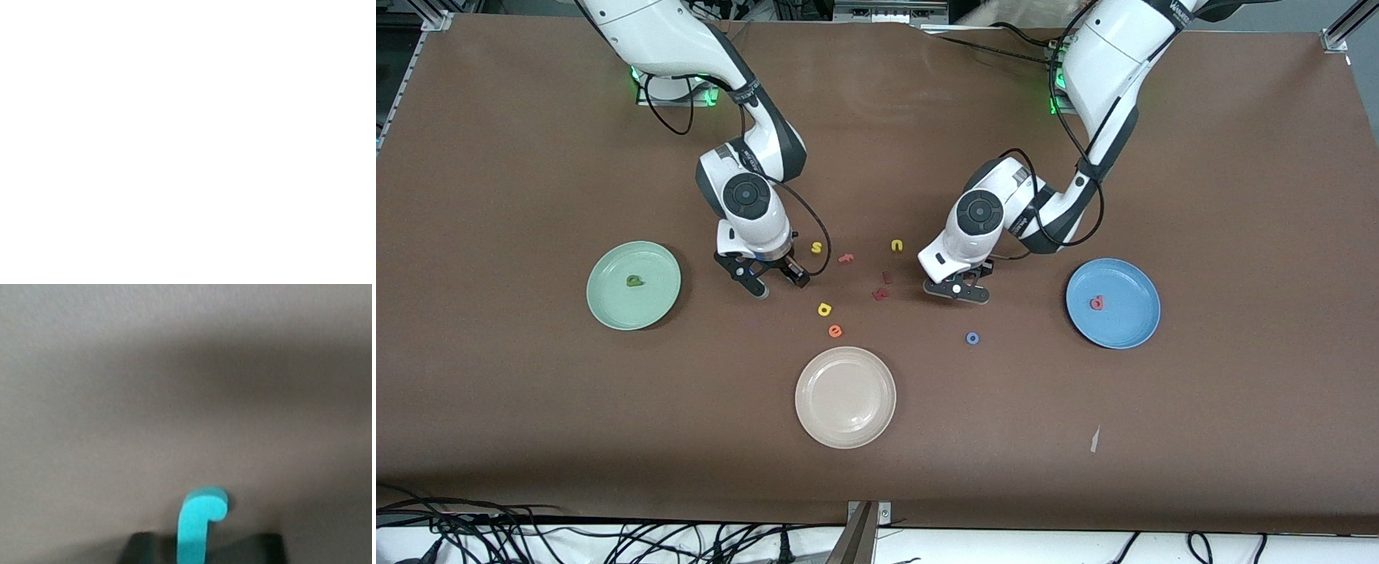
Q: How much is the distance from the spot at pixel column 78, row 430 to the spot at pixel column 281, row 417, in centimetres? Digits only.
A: 7
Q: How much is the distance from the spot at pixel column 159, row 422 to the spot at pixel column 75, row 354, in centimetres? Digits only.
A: 3
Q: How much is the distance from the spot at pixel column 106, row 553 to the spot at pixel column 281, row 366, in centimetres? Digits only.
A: 9
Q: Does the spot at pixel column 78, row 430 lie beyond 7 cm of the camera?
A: yes
